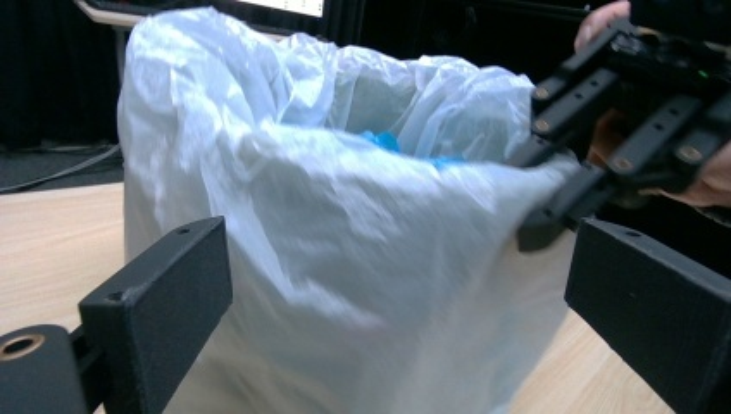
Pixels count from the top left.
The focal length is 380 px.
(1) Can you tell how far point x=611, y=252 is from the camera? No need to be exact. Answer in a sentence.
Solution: Seen from the camera, point x=611, y=252 lies at a depth of 0.07 m.
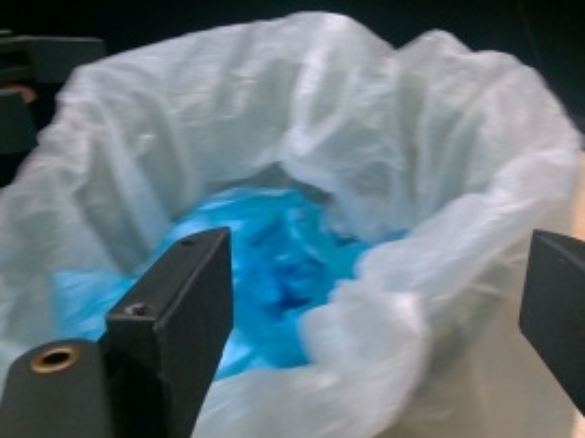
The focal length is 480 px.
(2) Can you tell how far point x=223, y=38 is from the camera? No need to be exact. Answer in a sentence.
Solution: Seen from the camera, point x=223, y=38 lies at a depth of 0.25 m.
